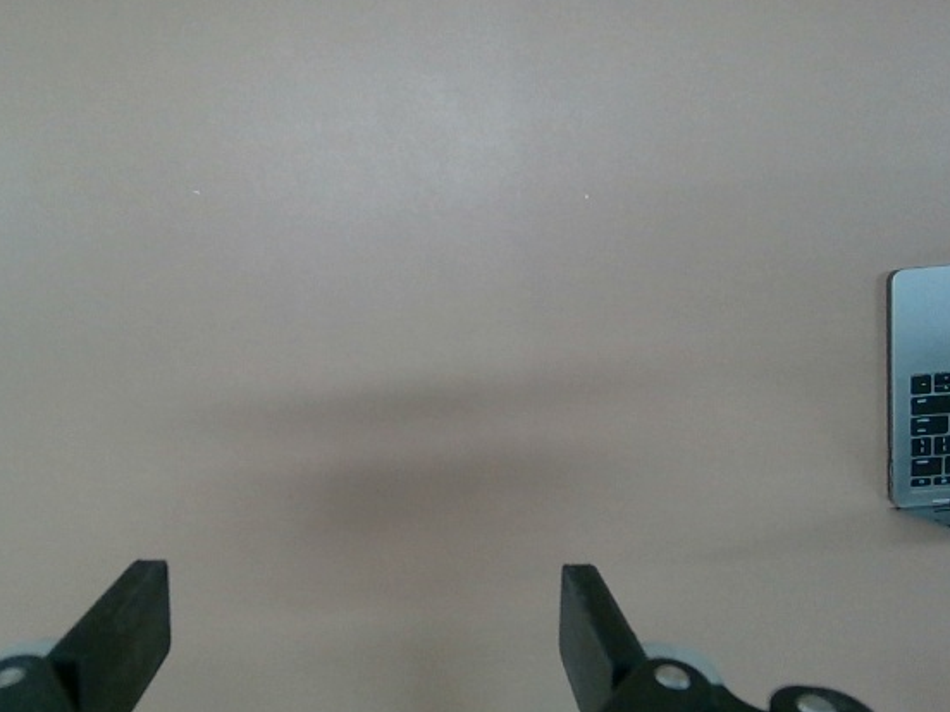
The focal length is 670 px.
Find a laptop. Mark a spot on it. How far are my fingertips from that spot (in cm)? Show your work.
Where the fingertips would meet: pixel (367, 577), depth ~ 16.4 cm
Laptop: pixel (918, 293), depth ~ 55.6 cm
Ahead = object depth - fingertip depth = 55.6 - 16.4 = 39.2 cm
Right of the fingertips ~ 43.8 cm
Down from the fingertips ~ -9.0 cm
Total distance = sqrt(ahead**2 + right**2 + down**2) = sqrt(39.2**2 + 43.8**2 + (-9.0)**2) = 59.5 cm
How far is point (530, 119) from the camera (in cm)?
55.1
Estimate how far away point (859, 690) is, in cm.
60.3
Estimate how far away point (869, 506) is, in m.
0.583
